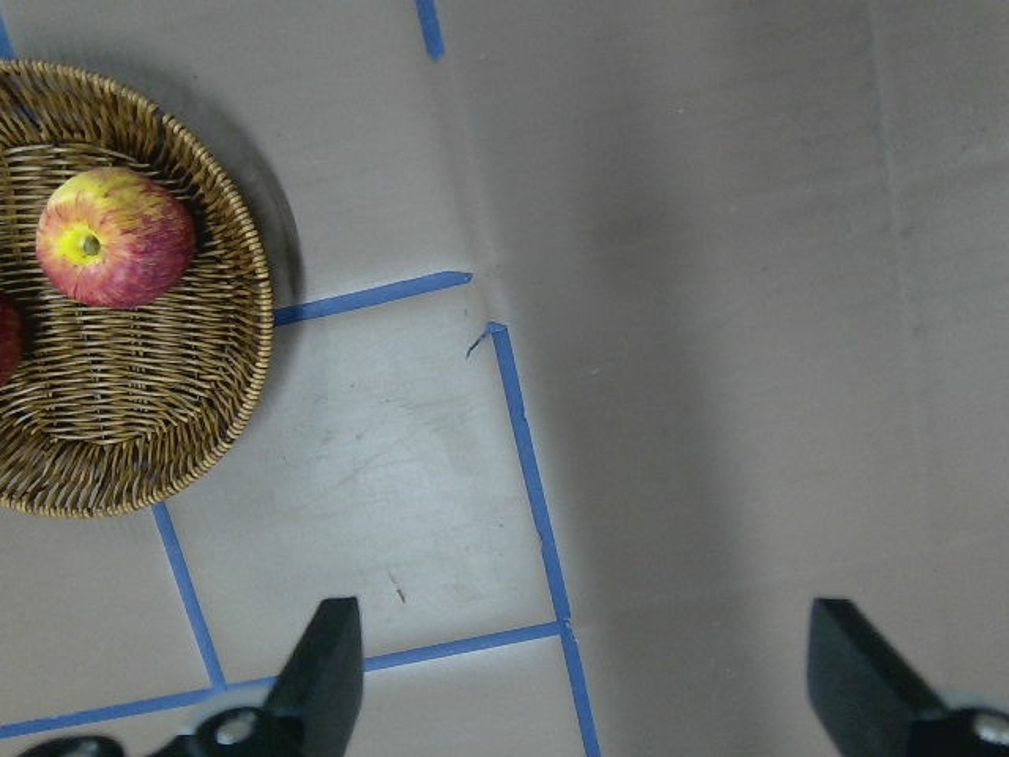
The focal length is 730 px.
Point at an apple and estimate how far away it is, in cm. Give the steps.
Pixel: (114, 237)
Edge pixels: (75, 301), (150, 180)
Apparent size = sqrt((150 - 75)**2 + (301 - 180)**2) = 142 px
True size ~ 7.2 cm
Distance from the camera = focal length * true size / apparent size = 730 * 7.2 / 142 = 37.0 cm
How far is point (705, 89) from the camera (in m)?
0.41
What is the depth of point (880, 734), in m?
0.12
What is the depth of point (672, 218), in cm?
42.4
